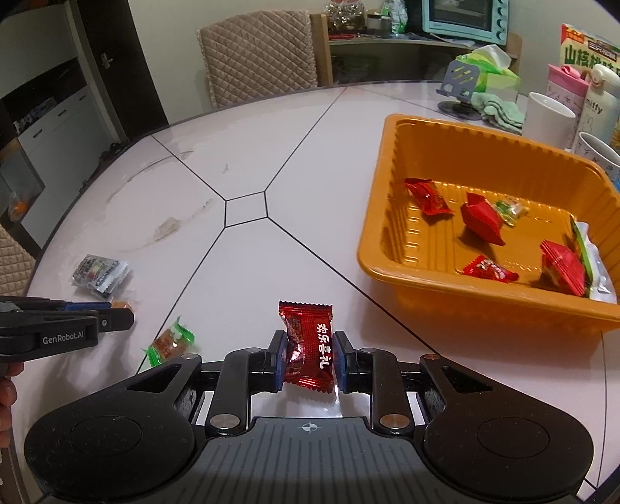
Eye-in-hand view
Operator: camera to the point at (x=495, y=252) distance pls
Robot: about 221 mm
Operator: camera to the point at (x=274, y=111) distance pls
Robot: about 467 mm
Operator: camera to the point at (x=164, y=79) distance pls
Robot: about 1034 mm
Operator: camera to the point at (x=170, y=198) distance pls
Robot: about 335 mm
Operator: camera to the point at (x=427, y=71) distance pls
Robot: about 1057 mm
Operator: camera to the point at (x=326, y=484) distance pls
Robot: about 40 mm
